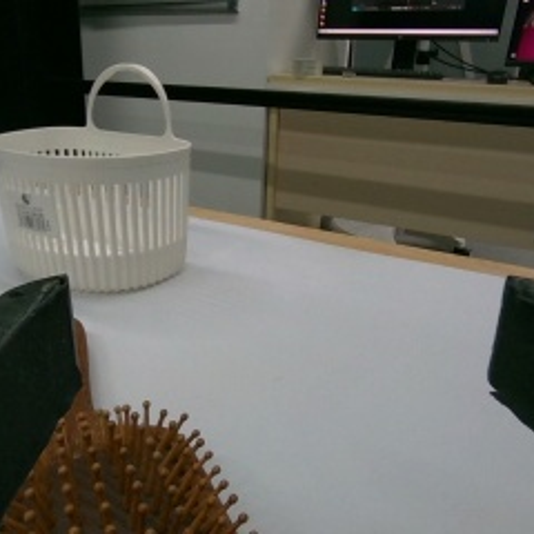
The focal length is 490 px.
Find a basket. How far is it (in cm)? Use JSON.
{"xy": [92, 183], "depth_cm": 31.6}
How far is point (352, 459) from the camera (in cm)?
21.2
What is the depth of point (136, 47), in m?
1.623
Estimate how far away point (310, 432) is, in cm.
22.7
